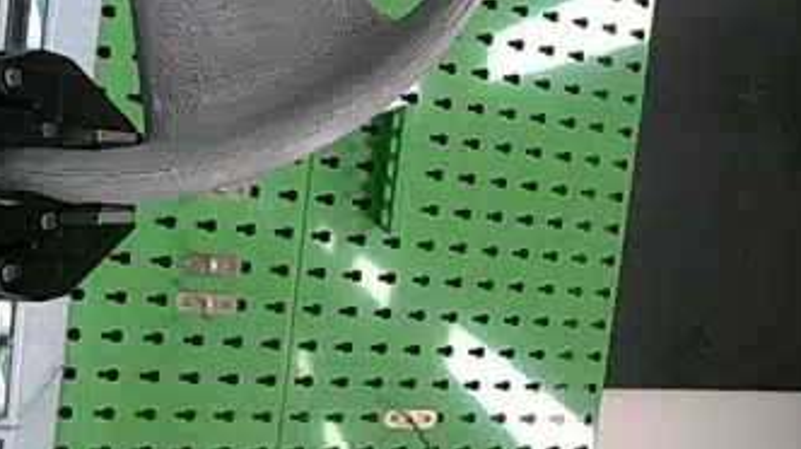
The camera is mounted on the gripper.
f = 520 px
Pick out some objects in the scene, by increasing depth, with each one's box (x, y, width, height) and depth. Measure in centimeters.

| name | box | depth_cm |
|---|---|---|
| small metal bracket | [176, 292, 63, 24] | 66.4 |
| small metal bracket | [181, 251, 60, 27] | 66.4 |
| small metal bracket | [384, 410, 55, 22] | 74.0 |

